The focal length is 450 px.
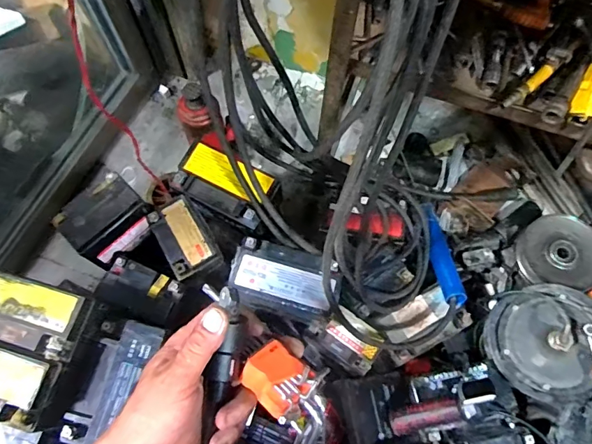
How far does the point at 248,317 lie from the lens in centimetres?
38.3

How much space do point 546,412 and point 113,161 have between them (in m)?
0.914

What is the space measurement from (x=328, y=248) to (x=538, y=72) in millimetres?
339

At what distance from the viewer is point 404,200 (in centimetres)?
78.7

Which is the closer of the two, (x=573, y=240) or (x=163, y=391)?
(x=163, y=391)

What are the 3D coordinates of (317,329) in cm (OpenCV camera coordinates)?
(3.3, 16.4, 67.2)

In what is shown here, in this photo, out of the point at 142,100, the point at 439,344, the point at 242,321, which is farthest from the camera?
the point at 142,100

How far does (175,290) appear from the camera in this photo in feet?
2.017

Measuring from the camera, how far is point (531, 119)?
55.6 centimetres

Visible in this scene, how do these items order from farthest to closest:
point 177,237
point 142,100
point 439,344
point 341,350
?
1. point 142,100
2. point 439,344
3. point 341,350
4. point 177,237

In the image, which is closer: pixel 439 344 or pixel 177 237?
pixel 177 237

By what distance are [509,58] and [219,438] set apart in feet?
1.811

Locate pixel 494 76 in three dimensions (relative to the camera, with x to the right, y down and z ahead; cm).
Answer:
(24.4, -17.9, 56.3)

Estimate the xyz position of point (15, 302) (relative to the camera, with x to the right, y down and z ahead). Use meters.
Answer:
(-0.313, 0.090, 0.484)

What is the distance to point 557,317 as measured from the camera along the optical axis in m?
0.658

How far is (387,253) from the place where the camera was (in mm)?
719

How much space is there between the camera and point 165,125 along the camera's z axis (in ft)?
3.102

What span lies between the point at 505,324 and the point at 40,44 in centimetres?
89.9

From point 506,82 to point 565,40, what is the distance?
0.082 meters

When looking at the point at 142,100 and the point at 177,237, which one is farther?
the point at 142,100

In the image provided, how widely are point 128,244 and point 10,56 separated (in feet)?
1.254

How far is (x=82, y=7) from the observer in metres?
0.776

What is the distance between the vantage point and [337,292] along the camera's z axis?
607mm
